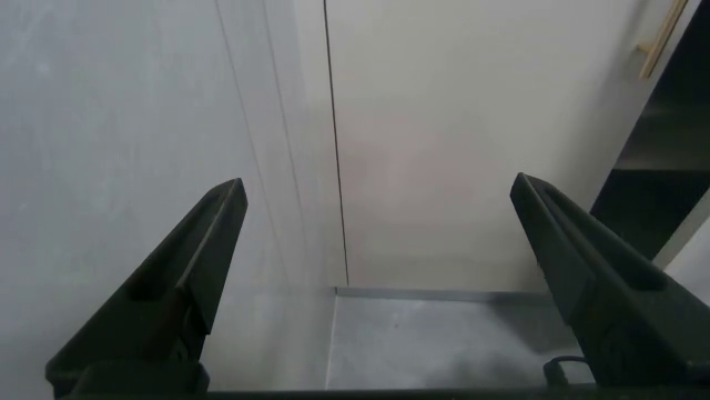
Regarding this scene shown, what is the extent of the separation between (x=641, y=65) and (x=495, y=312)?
1.808ft

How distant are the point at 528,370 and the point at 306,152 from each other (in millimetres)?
618

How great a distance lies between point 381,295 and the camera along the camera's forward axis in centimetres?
81.0

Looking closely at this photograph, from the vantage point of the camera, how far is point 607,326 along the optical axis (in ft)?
0.26

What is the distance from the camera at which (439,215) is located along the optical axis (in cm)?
59.1

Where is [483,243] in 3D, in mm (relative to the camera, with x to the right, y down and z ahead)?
(225, 68, 633)

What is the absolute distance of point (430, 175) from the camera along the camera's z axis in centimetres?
53.7

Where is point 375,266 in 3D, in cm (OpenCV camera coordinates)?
(4.0, 11.7, 69.4)

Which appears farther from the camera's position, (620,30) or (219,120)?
(620,30)

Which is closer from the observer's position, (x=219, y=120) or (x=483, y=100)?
(x=219, y=120)

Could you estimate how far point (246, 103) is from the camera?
27.0 centimetres

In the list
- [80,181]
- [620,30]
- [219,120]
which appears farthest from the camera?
[620,30]

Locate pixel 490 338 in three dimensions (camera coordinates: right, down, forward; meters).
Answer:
(0.287, 0.281, 0.759)

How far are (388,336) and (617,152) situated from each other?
53.3cm

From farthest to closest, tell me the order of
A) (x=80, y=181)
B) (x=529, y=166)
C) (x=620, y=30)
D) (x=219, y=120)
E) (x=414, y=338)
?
1. (x=414, y=338)
2. (x=529, y=166)
3. (x=620, y=30)
4. (x=219, y=120)
5. (x=80, y=181)

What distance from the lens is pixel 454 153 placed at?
51.0cm

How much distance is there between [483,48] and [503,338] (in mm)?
600

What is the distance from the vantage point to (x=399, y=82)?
0.44m

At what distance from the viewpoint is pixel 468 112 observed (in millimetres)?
465

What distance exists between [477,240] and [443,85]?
0.977ft

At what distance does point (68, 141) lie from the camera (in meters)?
0.13

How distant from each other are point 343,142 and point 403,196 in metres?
0.13

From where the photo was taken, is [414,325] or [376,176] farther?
[414,325]
